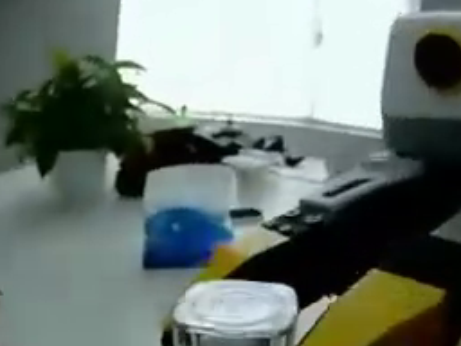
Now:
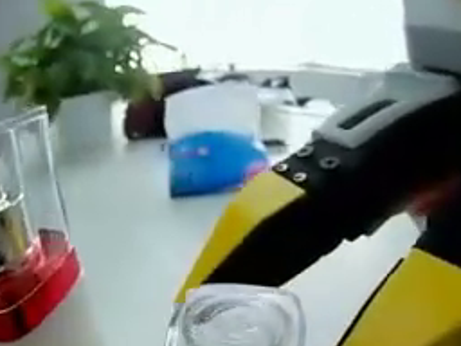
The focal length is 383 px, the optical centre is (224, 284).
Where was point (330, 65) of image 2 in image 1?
[327, 121]
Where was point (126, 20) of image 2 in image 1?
[126, 78]
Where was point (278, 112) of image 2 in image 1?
[268, 174]
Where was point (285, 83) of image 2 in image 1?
[278, 143]
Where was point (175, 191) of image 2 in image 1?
[147, 263]
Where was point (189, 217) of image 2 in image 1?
[157, 289]
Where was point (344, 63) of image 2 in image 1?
[341, 120]
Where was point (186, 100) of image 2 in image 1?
[165, 176]
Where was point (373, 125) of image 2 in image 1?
moved
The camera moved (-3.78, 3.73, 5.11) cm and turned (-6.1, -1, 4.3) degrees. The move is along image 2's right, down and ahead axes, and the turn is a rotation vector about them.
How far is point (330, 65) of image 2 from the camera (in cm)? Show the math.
In image 1: (327, 121)
Lens distortion: too large to triangulate
Depth ≈ 179.5 cm
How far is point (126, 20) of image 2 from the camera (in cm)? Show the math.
In image 1: (126, 78)
Lens distortion: too large to triangulate
Depth ≈ 66.0 cm
